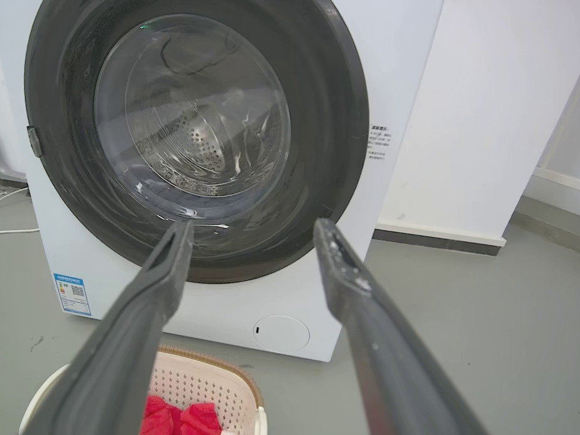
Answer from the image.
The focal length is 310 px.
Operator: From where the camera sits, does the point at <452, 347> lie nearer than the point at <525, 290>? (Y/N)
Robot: Y
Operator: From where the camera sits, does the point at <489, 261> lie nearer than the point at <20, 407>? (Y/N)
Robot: N
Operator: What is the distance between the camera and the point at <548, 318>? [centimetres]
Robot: 97.6 cm
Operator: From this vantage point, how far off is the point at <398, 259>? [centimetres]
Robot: 114.4 cm
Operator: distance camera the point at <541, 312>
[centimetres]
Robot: 99.6 cm
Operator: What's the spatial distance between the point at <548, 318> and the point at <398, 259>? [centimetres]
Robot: 43.7 cm
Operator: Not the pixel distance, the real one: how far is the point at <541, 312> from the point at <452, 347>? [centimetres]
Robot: 38.4 cm
